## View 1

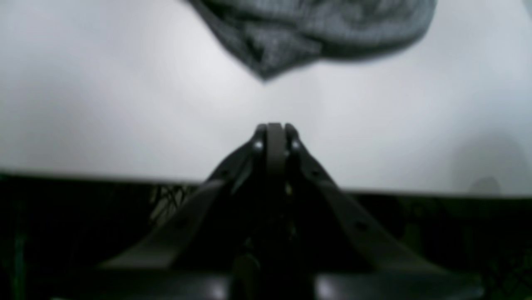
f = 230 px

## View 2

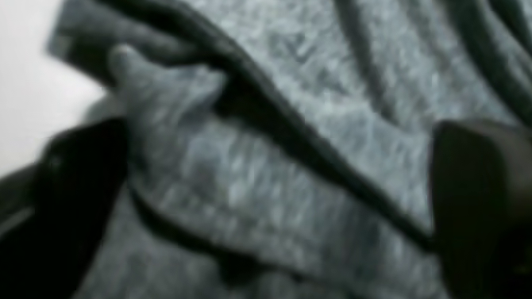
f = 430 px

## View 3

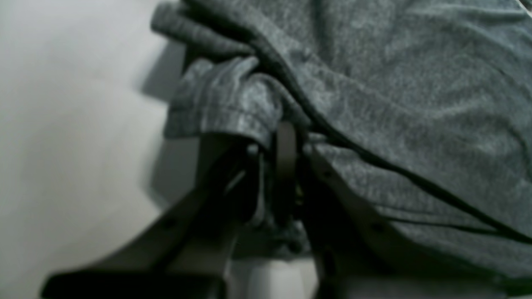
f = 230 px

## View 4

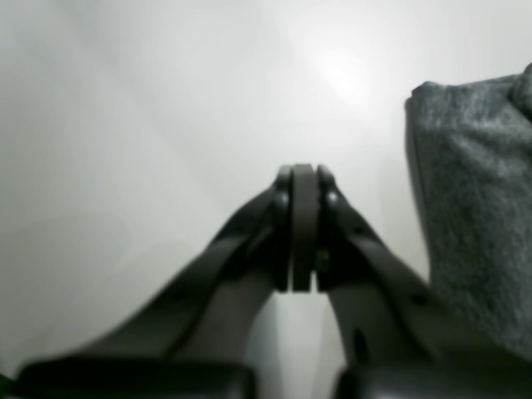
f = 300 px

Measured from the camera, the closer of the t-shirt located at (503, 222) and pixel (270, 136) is the t-shirt located at (503, 222).
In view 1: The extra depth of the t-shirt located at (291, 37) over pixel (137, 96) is 3 cm.
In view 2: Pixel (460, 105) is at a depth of 20 cm.
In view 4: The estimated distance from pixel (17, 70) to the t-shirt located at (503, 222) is 30 cm.
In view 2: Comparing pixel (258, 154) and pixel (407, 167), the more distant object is pixel (407, 167).
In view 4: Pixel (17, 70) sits 21 cm from the camera.
